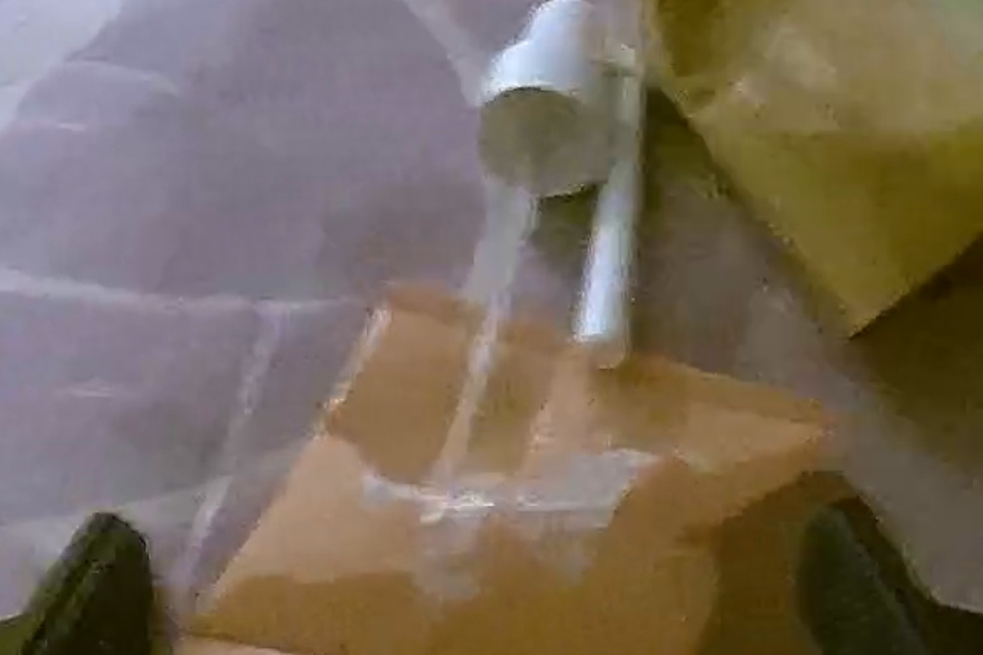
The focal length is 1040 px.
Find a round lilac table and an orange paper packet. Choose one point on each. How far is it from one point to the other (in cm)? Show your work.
Round lilac table: at (101, 180), depth ≈ 16.8 cm
Orange paper packet: at (486, 565), depth ≈ 12.3 cm
Difference in the image plane ≈ 8.3 cm
Depth difference = 16.8 - 12.3 = 4.5 cm
Distance = √(difference in the image plane² + depth difference²) = √(8.3² + 4.5²) = 9.4 cm
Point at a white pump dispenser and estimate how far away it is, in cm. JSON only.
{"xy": [561, 129], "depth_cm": 16.4}
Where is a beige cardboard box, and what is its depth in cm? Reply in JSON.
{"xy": [871, 79], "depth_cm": 15.2}
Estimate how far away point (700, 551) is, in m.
0.130
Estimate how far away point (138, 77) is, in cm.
18.4
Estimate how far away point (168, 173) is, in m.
0.171
